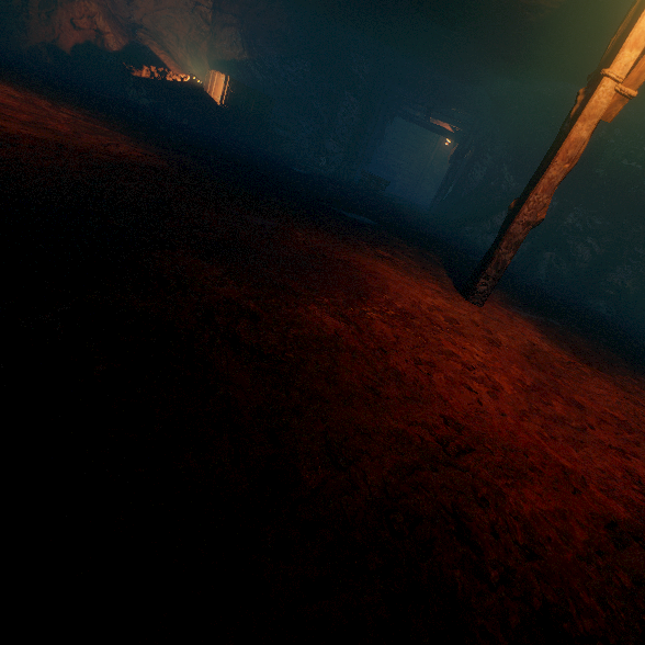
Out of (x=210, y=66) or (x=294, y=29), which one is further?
(x=210, y=66)

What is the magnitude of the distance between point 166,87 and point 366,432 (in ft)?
44.6

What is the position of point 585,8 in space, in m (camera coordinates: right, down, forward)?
(4.55, -5.43, 5.80)

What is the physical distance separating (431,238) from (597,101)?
4649 mm

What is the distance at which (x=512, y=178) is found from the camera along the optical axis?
1304 centimetres

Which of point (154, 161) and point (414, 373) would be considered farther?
point (154, 161)

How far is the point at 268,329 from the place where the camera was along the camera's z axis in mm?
2125

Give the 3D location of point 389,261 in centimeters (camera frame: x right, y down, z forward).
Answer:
(103, -92, 527)

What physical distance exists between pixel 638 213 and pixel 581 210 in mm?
1441

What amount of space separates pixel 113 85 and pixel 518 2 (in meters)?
12.0

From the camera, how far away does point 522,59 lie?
803cm

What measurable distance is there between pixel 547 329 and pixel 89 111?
8.93 meters

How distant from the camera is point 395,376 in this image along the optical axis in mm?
2253

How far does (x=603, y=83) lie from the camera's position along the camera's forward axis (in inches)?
146

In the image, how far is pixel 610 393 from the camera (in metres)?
3.59

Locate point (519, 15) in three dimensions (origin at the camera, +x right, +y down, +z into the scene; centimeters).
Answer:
(382, -594, 654)

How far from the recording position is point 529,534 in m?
1.50

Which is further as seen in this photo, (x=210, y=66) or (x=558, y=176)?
(x=210, y=66)

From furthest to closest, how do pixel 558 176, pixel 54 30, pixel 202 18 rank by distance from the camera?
pixel 202 18
pixel 54 30
pixel 558 176

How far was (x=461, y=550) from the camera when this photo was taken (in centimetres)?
130

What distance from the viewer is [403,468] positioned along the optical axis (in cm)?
156

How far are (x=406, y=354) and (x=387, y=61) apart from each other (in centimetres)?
1555

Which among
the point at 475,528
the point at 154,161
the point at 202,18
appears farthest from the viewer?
the point at 202,18
